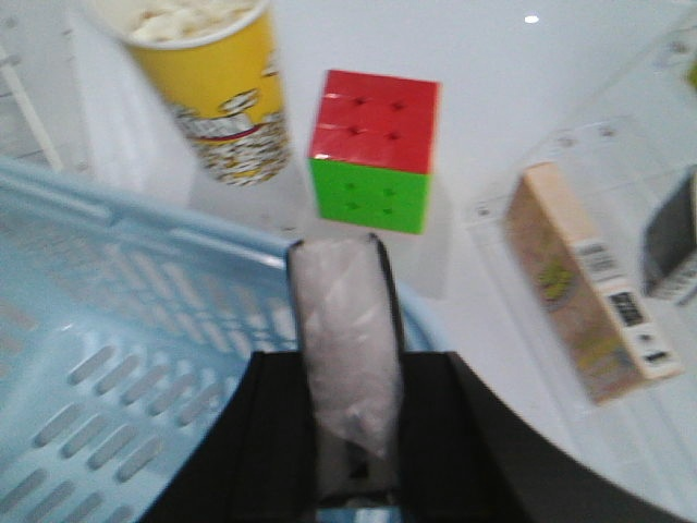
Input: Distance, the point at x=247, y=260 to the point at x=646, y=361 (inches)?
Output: 9.3
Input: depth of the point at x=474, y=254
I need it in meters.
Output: 0.443
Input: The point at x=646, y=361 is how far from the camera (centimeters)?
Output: 31.2
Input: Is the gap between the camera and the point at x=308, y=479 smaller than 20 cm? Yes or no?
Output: Yes.
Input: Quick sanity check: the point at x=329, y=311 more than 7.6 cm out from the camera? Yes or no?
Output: Yes.
